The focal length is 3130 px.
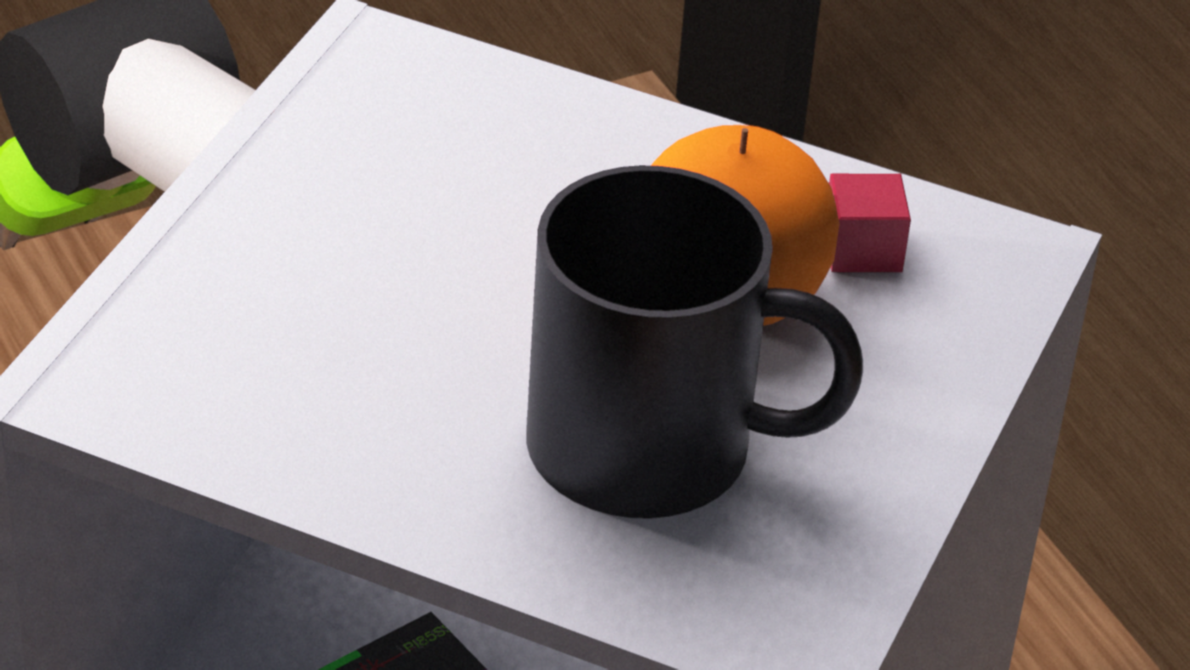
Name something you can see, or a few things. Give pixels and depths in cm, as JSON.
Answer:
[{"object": "mug", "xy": [654, 373], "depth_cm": 105.0}]

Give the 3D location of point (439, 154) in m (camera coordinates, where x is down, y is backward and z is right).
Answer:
(-0.072, -1.242, -0.062)

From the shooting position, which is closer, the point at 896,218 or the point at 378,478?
the point at 378,478

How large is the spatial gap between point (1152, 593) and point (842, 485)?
2.168 metres

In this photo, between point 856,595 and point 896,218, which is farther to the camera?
point 896,218

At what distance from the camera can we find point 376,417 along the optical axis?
112.7cm

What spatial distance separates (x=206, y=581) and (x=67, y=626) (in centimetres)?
12.9

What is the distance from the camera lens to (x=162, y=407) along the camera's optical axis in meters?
1.125

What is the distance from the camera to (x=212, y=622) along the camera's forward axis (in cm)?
135.0

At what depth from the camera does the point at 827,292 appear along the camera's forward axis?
119.2 cm

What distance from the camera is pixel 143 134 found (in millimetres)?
1665

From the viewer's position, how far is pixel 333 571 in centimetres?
137.7

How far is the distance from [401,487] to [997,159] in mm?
2711

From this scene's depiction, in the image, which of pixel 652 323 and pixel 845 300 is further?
pixel 845 300

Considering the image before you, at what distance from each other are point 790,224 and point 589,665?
29.1 centimetres

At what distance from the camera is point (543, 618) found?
105.8 centimetres

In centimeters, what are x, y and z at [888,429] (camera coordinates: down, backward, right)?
(3.4, -113.7, 10.7)

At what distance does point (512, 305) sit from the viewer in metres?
1.177
